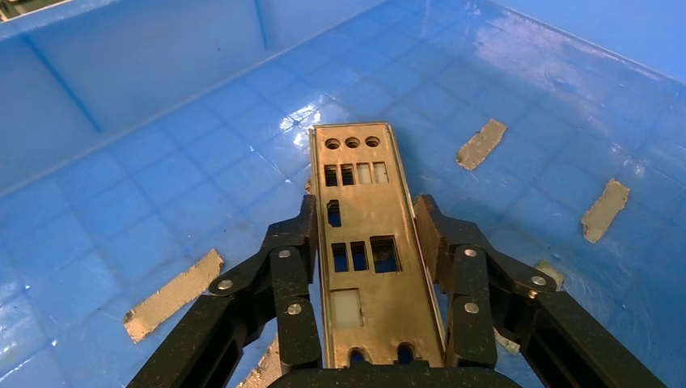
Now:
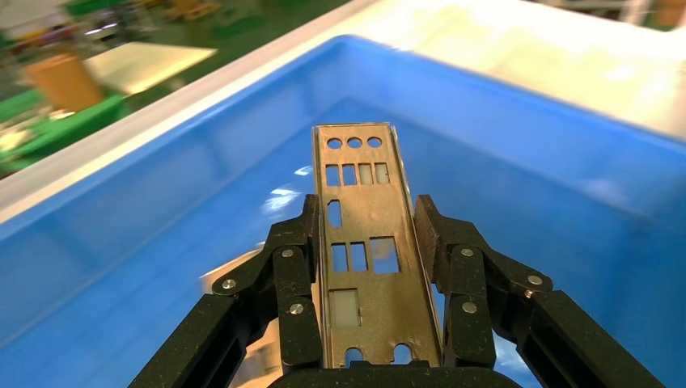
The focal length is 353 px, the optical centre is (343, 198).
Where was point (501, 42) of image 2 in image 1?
out of view
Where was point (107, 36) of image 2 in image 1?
out of view
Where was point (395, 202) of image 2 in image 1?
moved
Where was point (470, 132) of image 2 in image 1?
[608, 20]
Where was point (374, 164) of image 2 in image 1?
moved
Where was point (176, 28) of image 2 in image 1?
out of view
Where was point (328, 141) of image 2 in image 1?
moved
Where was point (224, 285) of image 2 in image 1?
on the gripper
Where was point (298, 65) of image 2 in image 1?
out of view
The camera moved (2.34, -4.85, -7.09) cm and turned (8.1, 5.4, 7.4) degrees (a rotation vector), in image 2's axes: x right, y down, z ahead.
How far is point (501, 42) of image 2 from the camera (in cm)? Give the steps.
Same point in image 1: out of view, so can't triangulate
Depth by eye ≈ 52.3 cm
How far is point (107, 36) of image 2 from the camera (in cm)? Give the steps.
Same point in image 1: out of view, so can't triangulate
Depth by eye ≈ 288.1 cm
